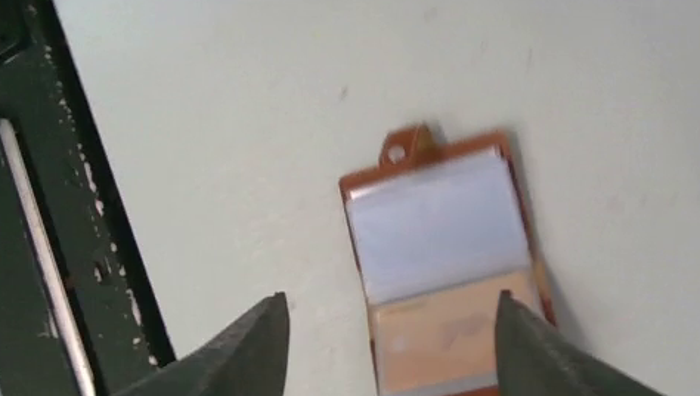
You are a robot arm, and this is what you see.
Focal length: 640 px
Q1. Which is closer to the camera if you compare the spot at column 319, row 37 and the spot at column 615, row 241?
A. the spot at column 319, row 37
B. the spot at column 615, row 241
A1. B

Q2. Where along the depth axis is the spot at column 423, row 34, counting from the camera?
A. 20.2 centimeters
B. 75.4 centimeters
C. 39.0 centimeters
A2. C

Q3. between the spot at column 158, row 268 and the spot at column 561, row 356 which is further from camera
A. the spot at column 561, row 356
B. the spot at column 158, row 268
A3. B

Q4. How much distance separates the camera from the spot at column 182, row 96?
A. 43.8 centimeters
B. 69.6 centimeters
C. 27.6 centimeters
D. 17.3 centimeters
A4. A

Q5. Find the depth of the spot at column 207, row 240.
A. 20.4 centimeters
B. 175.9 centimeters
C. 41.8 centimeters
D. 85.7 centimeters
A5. C

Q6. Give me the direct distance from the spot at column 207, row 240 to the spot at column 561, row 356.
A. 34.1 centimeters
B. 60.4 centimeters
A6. A

